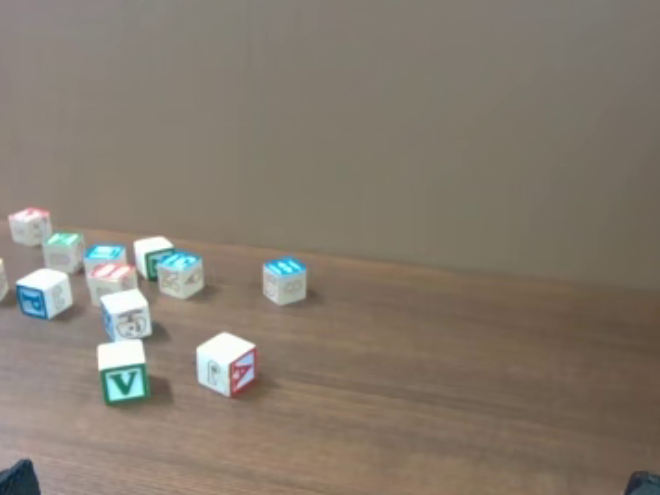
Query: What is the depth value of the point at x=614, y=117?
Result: 20.8 inches
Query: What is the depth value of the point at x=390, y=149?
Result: 22.8 inches
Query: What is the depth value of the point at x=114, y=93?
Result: 24.2 inches
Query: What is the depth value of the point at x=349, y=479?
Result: 13.3 inches
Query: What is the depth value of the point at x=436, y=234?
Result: 23.7 inches
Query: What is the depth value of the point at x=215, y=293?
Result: 21.2 inches
